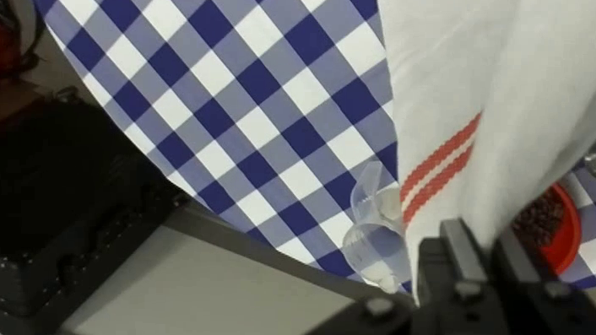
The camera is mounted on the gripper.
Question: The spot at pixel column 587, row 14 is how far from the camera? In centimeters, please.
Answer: It's 13.5 cm away.

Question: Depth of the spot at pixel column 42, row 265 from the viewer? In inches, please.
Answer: That's 55.2 in.

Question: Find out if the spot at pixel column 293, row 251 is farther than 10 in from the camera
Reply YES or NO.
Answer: YES

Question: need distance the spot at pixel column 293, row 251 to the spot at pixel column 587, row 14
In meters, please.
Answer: approx 0.707 m

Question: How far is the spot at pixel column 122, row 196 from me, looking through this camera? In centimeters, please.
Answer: That's 163.6 cm.

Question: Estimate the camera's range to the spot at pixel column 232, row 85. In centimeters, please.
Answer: It's about 73.1 cm away.

